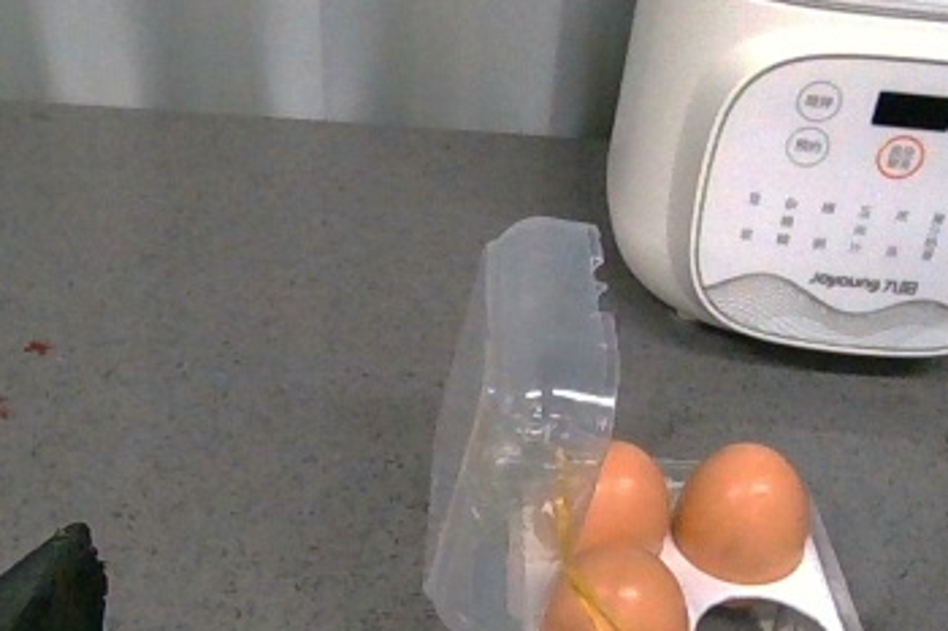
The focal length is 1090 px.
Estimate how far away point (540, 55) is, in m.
0.70
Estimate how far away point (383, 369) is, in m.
0.48
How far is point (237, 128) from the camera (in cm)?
72.4
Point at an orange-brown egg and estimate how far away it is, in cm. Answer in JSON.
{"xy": [746, 513], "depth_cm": 32.7}
